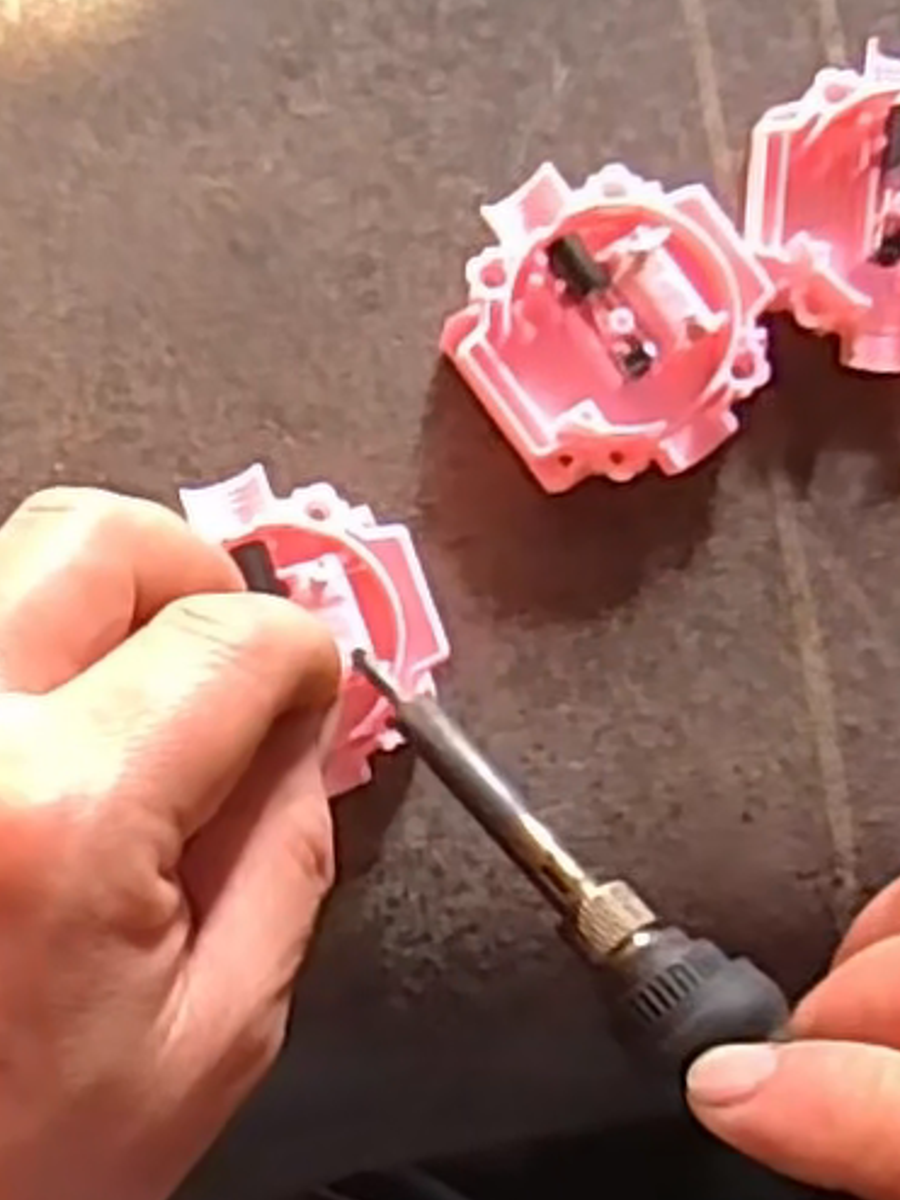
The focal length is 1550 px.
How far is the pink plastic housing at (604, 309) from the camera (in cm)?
27.3
